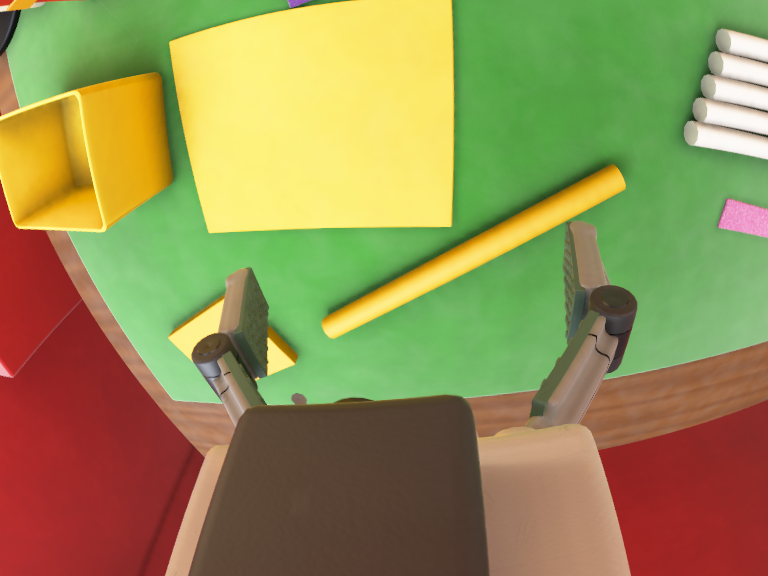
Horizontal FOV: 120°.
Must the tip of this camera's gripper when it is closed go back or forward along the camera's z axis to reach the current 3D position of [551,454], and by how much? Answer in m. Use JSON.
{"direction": "back", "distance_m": 0.106}

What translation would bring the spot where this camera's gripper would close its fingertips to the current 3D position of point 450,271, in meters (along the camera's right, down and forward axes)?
(0.056, -0.007, 0.202)

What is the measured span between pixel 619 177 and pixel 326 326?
0.35 metres

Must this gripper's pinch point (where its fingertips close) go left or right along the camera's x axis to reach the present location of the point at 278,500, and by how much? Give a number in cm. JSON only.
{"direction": "left", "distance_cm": 2.1}

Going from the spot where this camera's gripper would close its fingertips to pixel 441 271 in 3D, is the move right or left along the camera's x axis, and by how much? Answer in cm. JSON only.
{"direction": "right", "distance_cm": 4.7}

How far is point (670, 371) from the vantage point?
0.48 m

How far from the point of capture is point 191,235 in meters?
0.39

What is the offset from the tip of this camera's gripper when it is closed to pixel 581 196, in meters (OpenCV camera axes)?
(0.174, -0.076, 0.143)

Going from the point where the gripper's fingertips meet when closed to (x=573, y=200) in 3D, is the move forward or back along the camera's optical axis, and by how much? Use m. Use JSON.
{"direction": "forward", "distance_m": 0.147}

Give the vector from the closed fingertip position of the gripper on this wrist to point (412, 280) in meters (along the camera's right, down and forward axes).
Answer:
(0.019, 0.002, 0.217)

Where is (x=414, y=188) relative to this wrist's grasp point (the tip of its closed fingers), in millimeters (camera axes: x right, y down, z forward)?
(19, -84, 180)

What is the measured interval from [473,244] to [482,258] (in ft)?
0.05

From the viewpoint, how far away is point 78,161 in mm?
337

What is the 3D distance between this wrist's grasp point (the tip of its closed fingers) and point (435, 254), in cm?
23.0

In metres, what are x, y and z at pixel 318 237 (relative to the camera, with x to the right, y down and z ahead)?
(-0.069, -0.054, 0.383)

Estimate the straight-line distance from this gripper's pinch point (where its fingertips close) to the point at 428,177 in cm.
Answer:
19.8

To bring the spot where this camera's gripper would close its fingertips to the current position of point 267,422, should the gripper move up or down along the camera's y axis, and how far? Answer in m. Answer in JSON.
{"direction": "down", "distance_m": 0.027}

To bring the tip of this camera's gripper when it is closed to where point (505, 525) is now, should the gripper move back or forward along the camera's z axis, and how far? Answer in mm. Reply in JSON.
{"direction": "back", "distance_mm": 114}

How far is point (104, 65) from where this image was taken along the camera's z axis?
0.27 m
